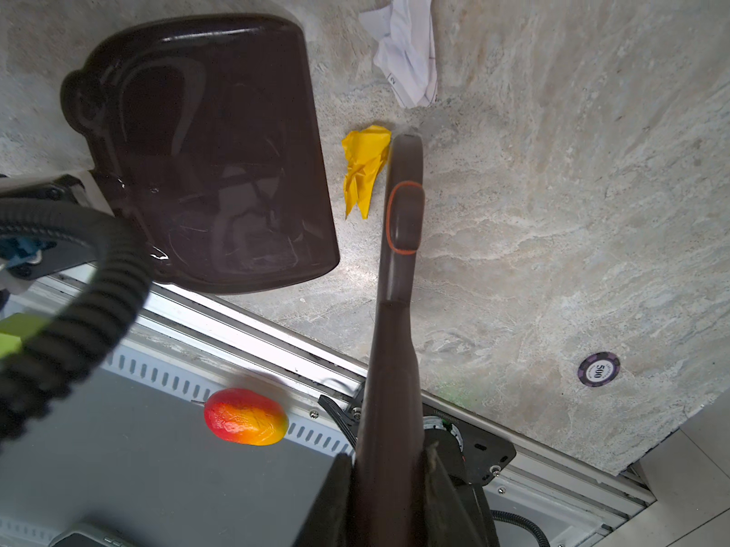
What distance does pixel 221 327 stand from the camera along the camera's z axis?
302 mm

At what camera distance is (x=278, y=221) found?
25.0cm

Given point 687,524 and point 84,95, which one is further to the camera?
point 687,524

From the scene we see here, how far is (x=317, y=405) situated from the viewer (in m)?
0.328

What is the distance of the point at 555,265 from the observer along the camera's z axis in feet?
0.867

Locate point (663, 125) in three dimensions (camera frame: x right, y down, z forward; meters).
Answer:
(0.217, -0.100, 0.222)

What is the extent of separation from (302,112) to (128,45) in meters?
0.103

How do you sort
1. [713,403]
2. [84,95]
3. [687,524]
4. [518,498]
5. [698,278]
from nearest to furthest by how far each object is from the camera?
[84,95] → [518,498] → [698,278] → [687,524] → [713,403]

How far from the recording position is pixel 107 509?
1.359 feet

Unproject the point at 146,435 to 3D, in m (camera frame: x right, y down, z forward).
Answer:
(-0.255, 0.177, 0.358)

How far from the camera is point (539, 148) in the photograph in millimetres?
233

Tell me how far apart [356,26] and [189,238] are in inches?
7.29

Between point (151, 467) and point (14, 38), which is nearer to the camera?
point (14, 38)

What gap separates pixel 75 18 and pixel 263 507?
0.485 m

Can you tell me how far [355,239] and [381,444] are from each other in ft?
0.650

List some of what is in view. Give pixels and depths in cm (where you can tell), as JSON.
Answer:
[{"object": "dark brown dustpan", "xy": [211, 156], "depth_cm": 22.8}, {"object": "brown brush", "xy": [401, 213]}, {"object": "yellow paper scrap", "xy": [362, 165], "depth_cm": 23.6}]

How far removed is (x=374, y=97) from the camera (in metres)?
0.229

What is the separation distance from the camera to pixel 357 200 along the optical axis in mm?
240
